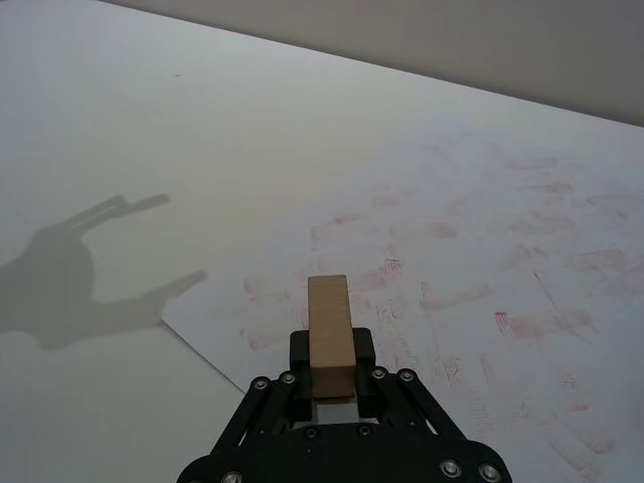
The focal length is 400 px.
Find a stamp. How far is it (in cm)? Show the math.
Position in the image: (328, 321)
Edges: (328, 276), (334, 397)
Apparent span = √((334 - 328)² + (397 - 276)²) = 121 px
Actual span ≈ 5.2 cm
Depth = focal length · actual span / apparent span = 400 · 5.2 / 121 = 17.2 cm
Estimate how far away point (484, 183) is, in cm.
28.2
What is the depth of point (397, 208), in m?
0.27
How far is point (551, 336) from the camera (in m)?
0.20
